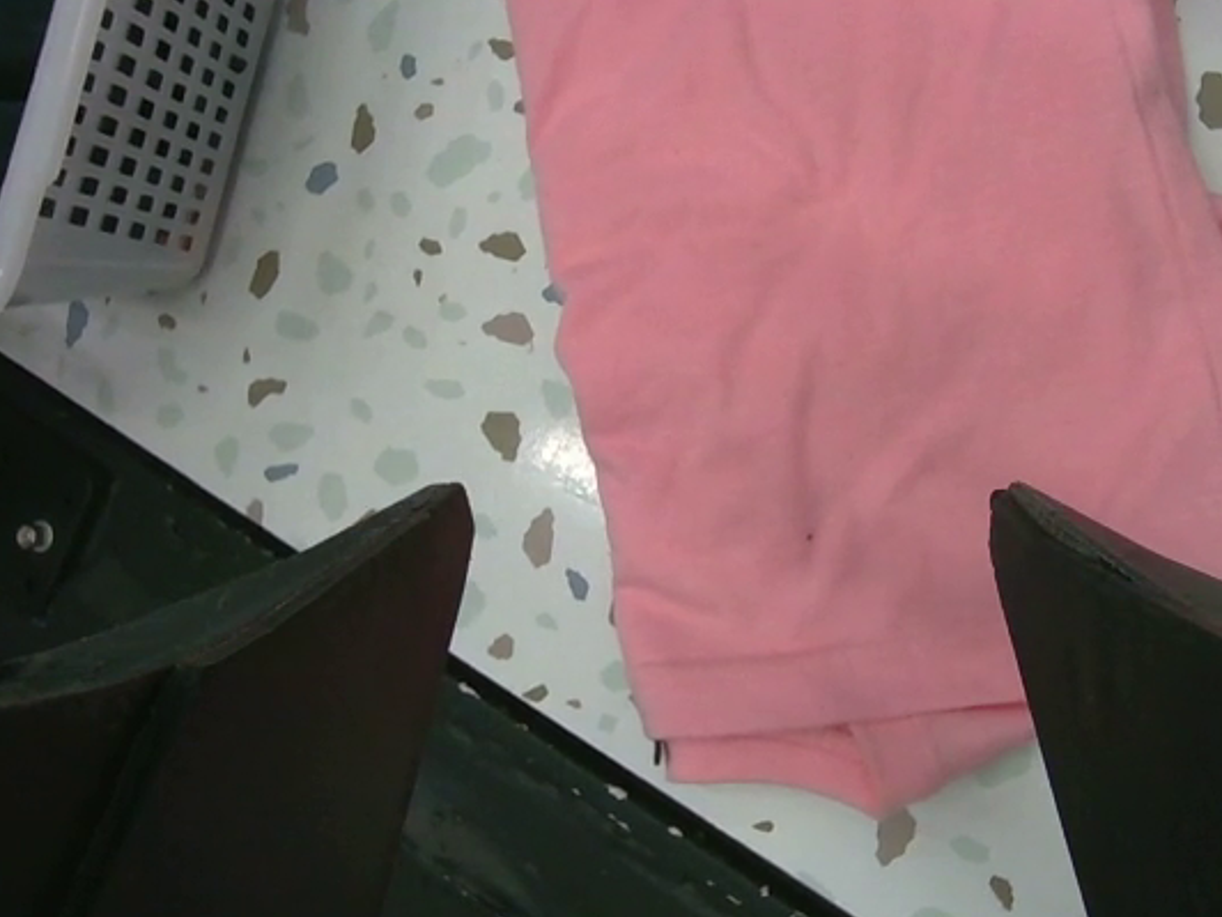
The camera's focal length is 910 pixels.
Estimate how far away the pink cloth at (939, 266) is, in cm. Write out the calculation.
Actual size ~ 20.2 cm
Opposite edges: (581, 416), (1192, 161)
Size in the image = sqrt((1192 - 581)**2 + (416 - 161)**2) = 662 px
Depth = focal length * actual size / size in the image = 910 * 20.2 / 662 = 27.8 cm
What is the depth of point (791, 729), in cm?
27.3
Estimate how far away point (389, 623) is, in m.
0.116
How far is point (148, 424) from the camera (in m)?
0.377
